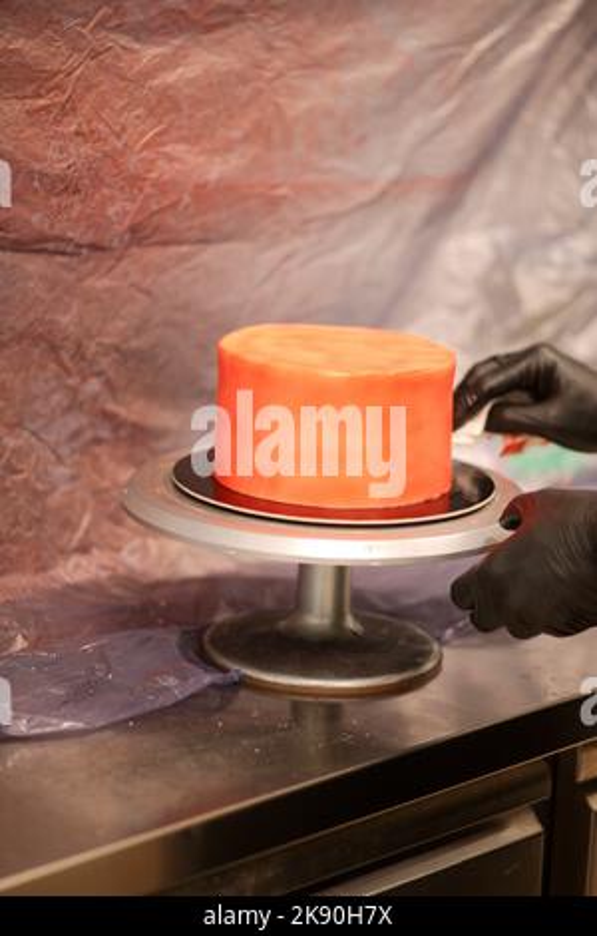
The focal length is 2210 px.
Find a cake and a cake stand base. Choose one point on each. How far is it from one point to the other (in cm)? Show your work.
Cake: pixel (333, 417), depth ~ 163.7 cm
Cake stand base: pixel (325, 644), depth ~ 174.9 cm
Difference across the image ~ 17.7 cm
Depth difference = 174.9 - 163.7 = 11.2 cm
Total distance = sqrt(difference across the image**2 + depth difference**2) = sqrt(17.7**2 + 11.2**2) = 20.9 cm
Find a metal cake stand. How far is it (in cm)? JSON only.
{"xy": [319, 588], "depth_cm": 175.2}
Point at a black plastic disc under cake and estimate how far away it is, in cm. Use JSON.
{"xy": [422, 512], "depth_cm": 166.2}
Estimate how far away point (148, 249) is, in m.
1.85
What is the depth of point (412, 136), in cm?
197.2
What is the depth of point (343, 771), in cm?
156.9
